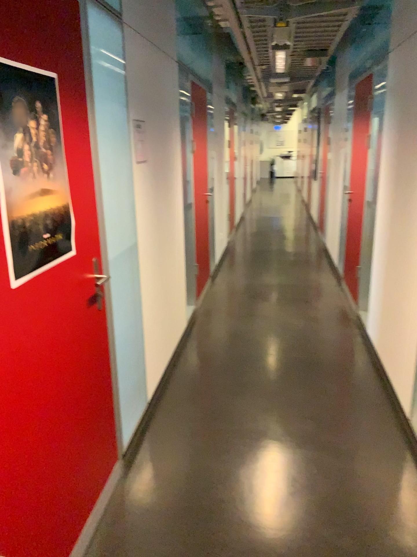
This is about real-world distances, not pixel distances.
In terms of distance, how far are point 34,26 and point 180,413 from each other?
2.16m

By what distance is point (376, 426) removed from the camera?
8.66 feet

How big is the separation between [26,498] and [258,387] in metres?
1.88

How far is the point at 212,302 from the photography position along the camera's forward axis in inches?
188

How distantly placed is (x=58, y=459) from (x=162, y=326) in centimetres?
173

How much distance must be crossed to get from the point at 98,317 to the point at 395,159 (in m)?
2.00

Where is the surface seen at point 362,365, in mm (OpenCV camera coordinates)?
(1120, 672, 3338)

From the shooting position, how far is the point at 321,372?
3.27 meters

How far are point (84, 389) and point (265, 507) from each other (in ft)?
3.20

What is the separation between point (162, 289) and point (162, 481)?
4.56 feet

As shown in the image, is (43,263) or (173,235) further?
(173,235)

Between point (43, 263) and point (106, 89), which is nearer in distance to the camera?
point (43, 263)

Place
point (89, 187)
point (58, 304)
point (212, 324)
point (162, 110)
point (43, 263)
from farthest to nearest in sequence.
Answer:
point (212, 324) > point (162, 110) > point (89, 187) > point (58, 304) > point (43, 263)

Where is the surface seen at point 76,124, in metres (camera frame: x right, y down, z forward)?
(-0.48, -0.54, 1.69)

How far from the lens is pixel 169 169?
322cm

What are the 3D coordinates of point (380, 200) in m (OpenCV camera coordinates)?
(1.09, -0.46, 2.92)

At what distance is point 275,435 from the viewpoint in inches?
102

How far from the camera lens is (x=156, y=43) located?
296cm

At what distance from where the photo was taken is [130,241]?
2.38 metres

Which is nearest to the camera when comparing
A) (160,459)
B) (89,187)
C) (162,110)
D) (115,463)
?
(89,187)

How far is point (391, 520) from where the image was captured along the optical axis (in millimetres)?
1997

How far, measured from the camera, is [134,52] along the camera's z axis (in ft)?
7.60

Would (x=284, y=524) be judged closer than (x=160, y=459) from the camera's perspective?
Yes
